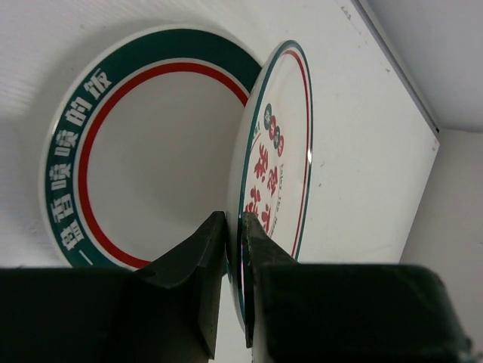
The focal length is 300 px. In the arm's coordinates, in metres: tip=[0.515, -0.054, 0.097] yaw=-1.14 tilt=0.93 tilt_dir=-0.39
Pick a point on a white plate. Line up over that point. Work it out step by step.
White plate: pixel (136, 158)
Going straight down, the gripper lands at: (158, 186)
Gap right in the image ≈ -0.014 m
Gap up in the image ≈ 0.022 m
Image right, in the arm's axes = (cos(yaw), sin(yaw)) = (cos(-1.14), sin(-1.14)) = (0.418, -0.909)
Image up, in the arm's axes = (-sin(yaw), cos(yaw)) = (0.909, 0.418)
Move = gap right · image right + gap up · image up = -0.014 · (0.418, -0.909) + 0.022 · (0.909, 0.418) = (0.014, 0.022) m
Target = tip + move = (0.515, -0.054) + (0.014, 0.022) = (0.529, -0.032) m
Length of the move = √(0.014² + 0.022²) = 0.026 m
Lined up to begin with (within 0.02 m)? 0.026 ≥ 0.02, so no
